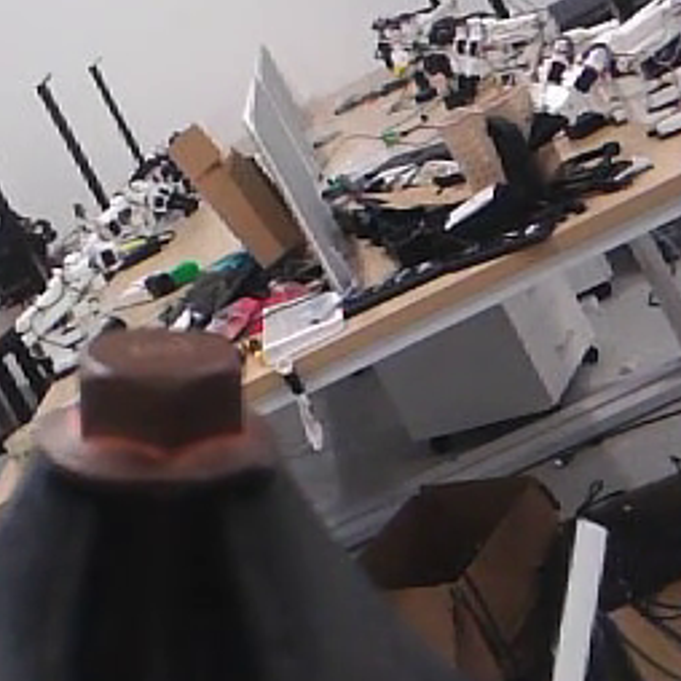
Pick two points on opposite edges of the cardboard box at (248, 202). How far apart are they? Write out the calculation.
Real size ~ 28.2 cm
Opposite edges: (185, 128), (289, 251)
Size in the image = sqrt((289 - 185)**2 + (251 - 128)**2) = 161 px
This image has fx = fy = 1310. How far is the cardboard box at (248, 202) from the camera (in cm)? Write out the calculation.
Distance from the camera = focal length * real size / size in the image = 1310 * 28.2 / 161 = 229.5 cm
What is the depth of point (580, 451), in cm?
288.4
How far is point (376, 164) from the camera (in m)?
2.791
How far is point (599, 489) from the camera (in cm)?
247.6
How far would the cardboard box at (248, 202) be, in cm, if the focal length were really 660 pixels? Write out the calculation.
Distance from the camera = focal length * real size / size in the image = 660 * 28.2 / 161 = 115.6 cm
